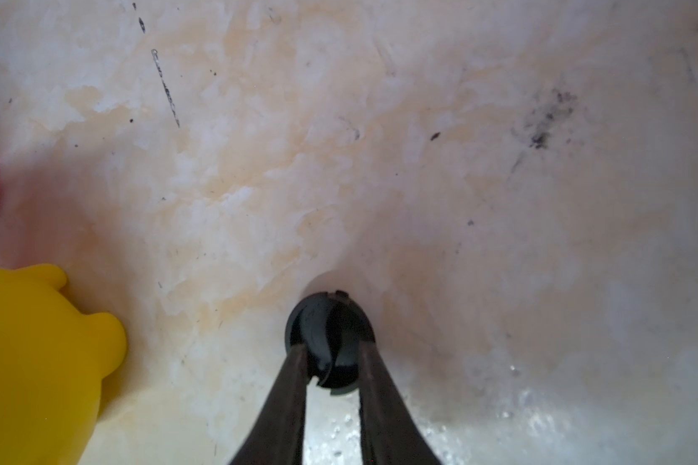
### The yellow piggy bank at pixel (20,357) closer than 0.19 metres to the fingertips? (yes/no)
yes

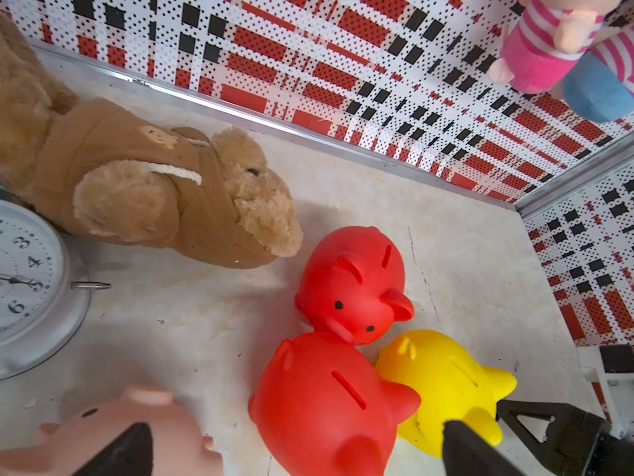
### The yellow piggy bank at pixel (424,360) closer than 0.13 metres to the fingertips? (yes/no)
no

